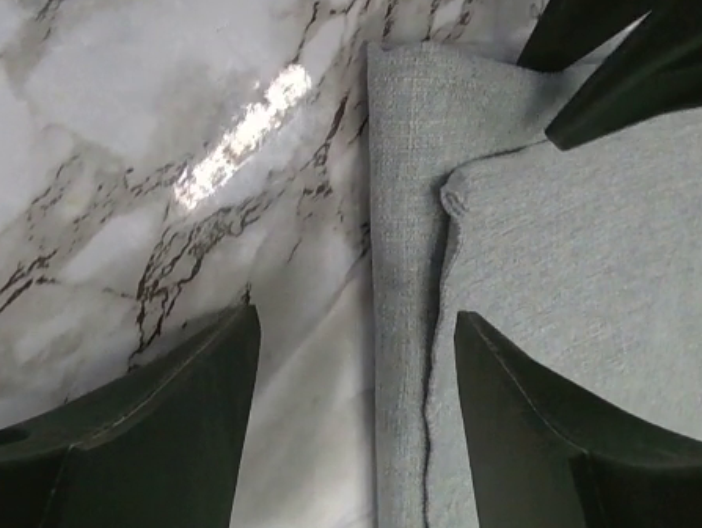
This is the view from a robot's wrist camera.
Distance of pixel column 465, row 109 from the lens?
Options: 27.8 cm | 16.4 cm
16.4 cm

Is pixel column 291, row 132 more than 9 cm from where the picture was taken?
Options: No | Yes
Yes

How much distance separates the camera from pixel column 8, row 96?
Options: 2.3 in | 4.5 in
4.5 in

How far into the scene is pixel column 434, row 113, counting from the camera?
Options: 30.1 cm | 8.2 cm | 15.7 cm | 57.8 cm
15.7 cm

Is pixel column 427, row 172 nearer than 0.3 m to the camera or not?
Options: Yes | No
Yes

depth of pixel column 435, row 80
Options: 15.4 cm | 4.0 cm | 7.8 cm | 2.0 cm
15.4 cm

